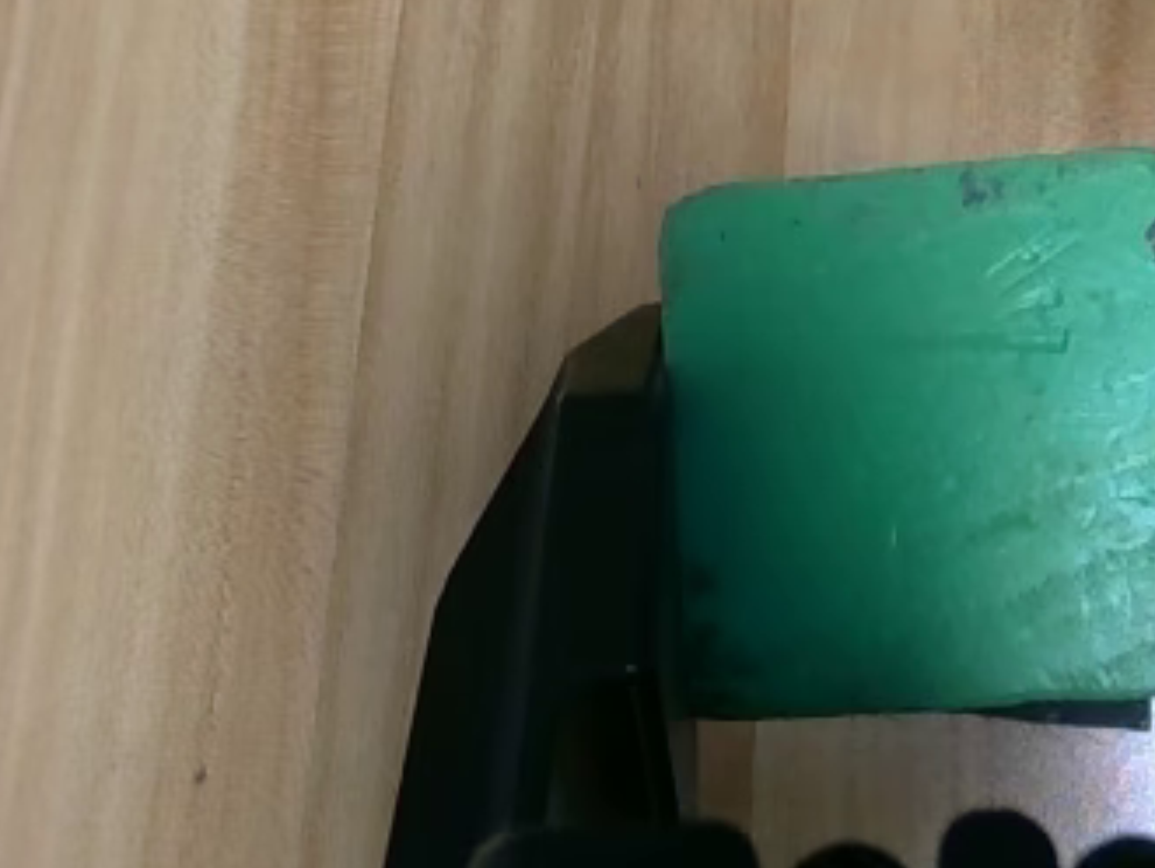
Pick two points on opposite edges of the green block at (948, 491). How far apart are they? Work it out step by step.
Actual span: about 4.3 cm
Edge pixels: (931, 167), (960, 712)
Span in pixels = sqrt((960 - 931)^2 + (712 - 167)^2) = 546 px
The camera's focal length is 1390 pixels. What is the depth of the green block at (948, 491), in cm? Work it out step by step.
Depth = focal length * actual span / span in pixels = 1390 * 4.3 / 546 = 10.9 cm
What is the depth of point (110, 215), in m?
0.205
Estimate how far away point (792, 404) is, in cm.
11.0
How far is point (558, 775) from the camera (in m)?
0.078
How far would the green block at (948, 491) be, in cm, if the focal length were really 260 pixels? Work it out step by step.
Depth = focal length * actual span / span in pixels = 260 * 4.3 / 546 = 2.0 cm
